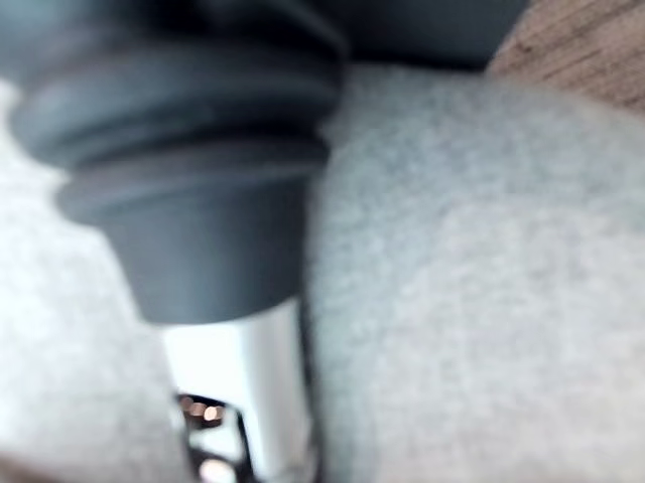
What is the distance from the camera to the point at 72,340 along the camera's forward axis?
0.081 m

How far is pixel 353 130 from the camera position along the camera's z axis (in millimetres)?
91

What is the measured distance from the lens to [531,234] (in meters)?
0.082

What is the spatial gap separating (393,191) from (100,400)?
9.6 centimetres

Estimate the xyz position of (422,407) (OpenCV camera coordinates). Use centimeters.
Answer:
(2.8, 3.9, 7.7)

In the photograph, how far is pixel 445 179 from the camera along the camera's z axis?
86 mm

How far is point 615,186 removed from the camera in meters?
0.081

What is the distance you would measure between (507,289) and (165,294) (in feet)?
0.271

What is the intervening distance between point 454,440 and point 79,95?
12.4 cm

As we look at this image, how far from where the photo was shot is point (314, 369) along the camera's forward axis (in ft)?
0.266

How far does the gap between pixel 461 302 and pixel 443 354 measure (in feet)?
0.047

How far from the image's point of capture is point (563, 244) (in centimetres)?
8.0

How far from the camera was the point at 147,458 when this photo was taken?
0.260 feet

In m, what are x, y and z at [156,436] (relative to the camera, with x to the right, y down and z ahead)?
(-0.041, 0.048, 0.080)

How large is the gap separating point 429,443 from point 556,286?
2.04 inches

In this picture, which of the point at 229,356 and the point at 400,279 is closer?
the point at 229,356

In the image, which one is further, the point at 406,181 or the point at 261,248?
the point at 406,181

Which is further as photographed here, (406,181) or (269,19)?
(406,181)

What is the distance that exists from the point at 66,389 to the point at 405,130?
4.56 inches

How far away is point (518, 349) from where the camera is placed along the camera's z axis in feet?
0.255

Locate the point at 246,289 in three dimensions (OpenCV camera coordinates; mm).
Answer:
(-13, 7, 60)
